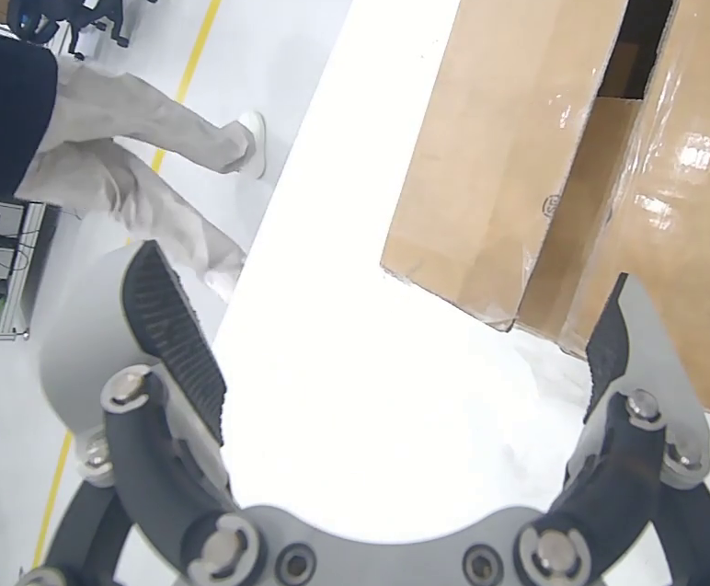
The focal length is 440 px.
Query: Need depth of the surface at (16,302) from the camera.
Result: About 3.15 metres
Query: How far do you reckon the surface at (691,526) is from the surface at (16,302)?
Result: About 3.90 metres
Query: If I'm looking through this camera, how far away is the surface at (317,38)?
Result: About 1.54 metres
Query: Tell me the distance from the viewpoint to the surface at (204,242).
Result: About 1.36 metres
Query: The surface at (55,234) — depth?
Result: About 3.08 metres
